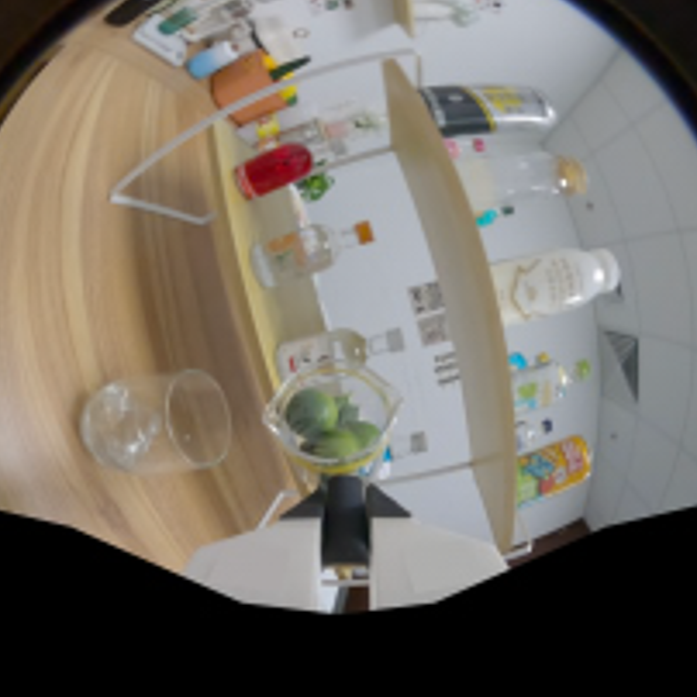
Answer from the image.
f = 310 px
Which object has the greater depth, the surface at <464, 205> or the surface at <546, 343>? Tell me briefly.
The more distant is the surface at <546, 343>.

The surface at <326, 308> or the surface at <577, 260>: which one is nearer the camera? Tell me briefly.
The surface at <577, 260> sits closer.

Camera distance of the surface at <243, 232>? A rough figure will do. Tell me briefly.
Its depth is about 222 millimeters.

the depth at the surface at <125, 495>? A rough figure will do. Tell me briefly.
Maybe 193 millimeters.

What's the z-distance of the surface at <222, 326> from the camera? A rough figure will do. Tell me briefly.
I'd estimate 434 millimeters.

